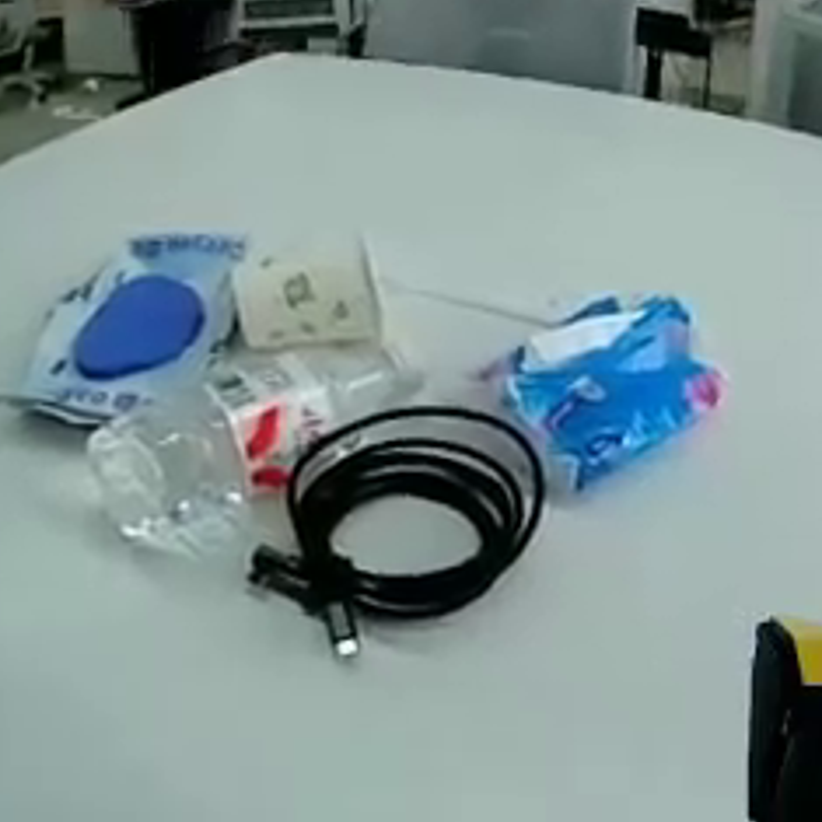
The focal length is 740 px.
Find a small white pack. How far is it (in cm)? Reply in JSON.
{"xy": [309, 292], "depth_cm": 44.4}
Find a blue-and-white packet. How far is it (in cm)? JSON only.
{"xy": [127, 323], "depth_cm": 48.5}
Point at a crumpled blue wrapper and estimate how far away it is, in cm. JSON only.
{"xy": [606, 393], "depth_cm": 37.0}
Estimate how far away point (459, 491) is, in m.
0.35
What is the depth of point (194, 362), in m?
0.45
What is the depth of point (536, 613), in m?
0.29
